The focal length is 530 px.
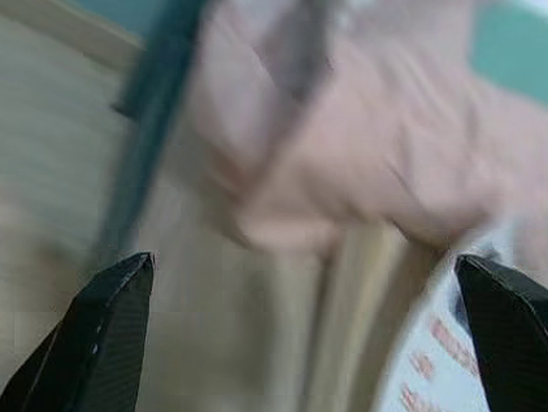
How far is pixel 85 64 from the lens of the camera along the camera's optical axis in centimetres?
77.2

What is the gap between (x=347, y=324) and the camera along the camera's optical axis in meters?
0.190

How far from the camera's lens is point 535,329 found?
3.28 inches

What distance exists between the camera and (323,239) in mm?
201

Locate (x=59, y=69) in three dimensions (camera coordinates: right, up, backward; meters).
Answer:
(-0.310, 0.196, -0.745)

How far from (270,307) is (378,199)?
61mm

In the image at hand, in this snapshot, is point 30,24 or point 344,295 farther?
point 30,24

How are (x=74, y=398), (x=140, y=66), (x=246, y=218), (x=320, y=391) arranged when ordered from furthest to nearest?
(x=140, y=66)
(x=246, y=218)
(x=320, y=391)
(x=74, y=398)

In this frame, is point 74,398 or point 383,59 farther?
point 383,59

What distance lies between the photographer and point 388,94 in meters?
0.185

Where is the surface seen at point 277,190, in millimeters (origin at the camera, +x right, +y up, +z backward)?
(1, 6, -211)

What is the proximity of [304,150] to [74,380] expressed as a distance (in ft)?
0.450

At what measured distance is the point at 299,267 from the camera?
21.0 cm

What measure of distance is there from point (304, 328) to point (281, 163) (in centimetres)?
6.4

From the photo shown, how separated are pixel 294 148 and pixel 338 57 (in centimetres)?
3.9

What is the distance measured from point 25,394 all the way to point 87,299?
19 mm

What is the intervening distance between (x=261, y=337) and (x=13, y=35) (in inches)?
27.34

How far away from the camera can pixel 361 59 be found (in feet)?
0.637

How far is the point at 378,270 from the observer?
20.0 cm

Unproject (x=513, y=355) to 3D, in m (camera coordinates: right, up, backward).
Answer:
(0.041, -0.025, -0.090)

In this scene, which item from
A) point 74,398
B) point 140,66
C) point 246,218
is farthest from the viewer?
point 140,66

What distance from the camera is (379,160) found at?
0.585ft
